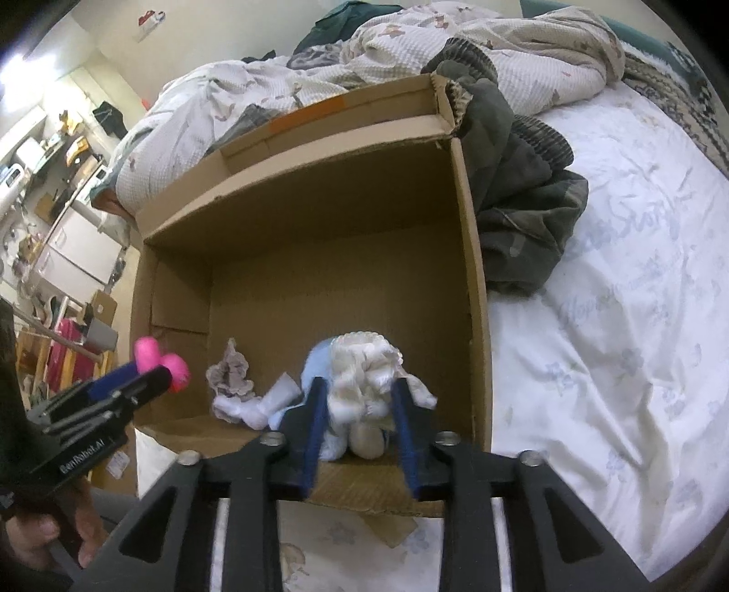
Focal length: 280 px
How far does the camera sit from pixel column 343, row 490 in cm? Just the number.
12.9
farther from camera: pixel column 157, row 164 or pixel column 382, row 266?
pixel column 157, row 164
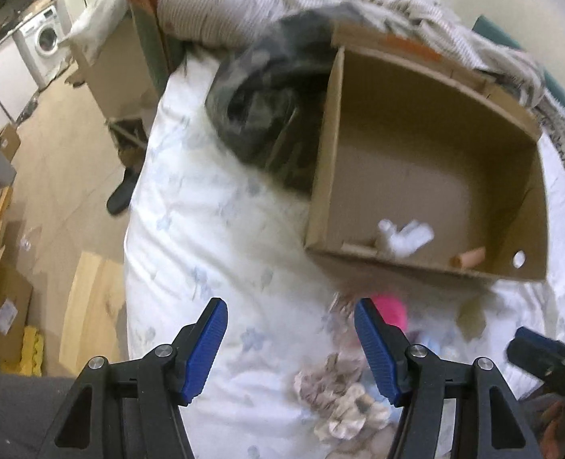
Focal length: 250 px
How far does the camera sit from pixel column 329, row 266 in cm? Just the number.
23.5
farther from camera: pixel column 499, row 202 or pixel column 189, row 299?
pixel column 499, row 202
